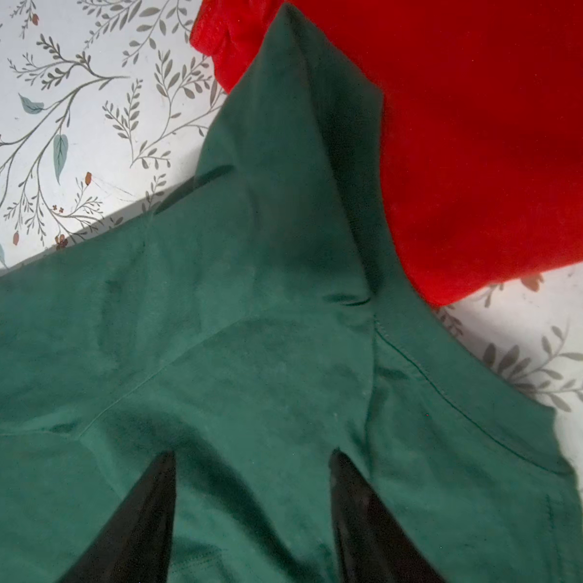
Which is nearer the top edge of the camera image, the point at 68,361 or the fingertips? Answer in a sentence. The point at 68,361 is closer to the top edge than the fingertips.
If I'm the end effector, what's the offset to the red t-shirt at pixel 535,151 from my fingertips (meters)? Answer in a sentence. The move is 0.101m to the right, 0.075m up and 0.060m forward.
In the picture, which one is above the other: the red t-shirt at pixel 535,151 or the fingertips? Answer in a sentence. In the picture, the red t-shirt at pixel 535,151 is above the fingertips.
